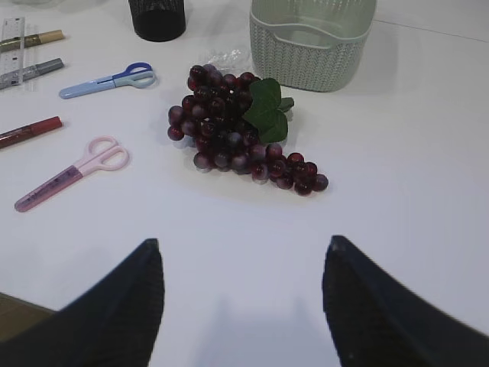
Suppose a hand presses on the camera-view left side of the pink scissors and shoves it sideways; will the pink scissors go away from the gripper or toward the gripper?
Toward the gripper.

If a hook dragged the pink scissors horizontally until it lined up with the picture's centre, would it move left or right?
Right.

